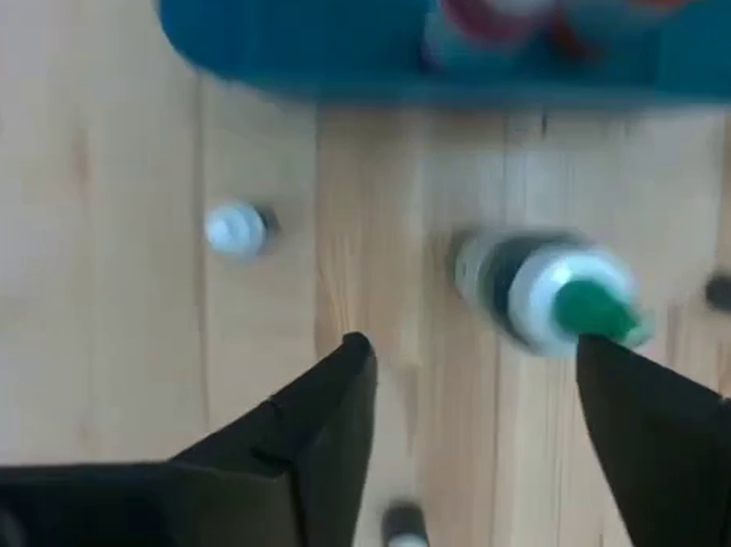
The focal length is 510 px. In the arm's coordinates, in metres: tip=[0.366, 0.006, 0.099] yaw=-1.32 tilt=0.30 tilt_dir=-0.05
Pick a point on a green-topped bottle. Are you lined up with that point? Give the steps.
Green-topped bottle: at (554, 294)
Where the gripper would land: (431, 288)
Error right in the image ≈ 0.019 m
Error up in the image ≈ 0.011 m
Image right, in the arm's axes = (cos(yaw), sin(yaw)) = (cos(-1.32), sin(-1.32)) = (0.248, -0.969)
Image up, in the arm's axes = (-sin(yaw), cos(yaw)) = (0.969, 0.248)
Move = error right · image right + error up · image up = 0.019 · (0.248, -0.969) + 0.011 · (0.969, 0.248) = (0.015, -0.016) m
Goal = tip + move = (0.366, 0.006) + (0.015, -0.016) = (0.381, -0.010) m
Distance to move = √(0.015² + (-0.016)²) = 0.022 m
Lined up (within 0.02 m)? 0.022 ≥ 0.02, so no
